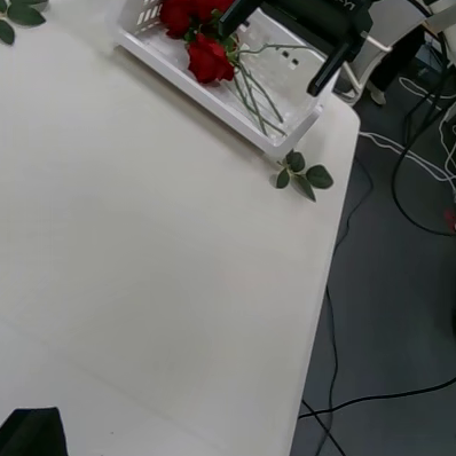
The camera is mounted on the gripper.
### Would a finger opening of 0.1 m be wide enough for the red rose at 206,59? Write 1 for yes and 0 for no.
1

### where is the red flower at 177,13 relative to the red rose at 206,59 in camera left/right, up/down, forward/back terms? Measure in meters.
0.059 m left, 0.096 m up, 0.042 m forward.

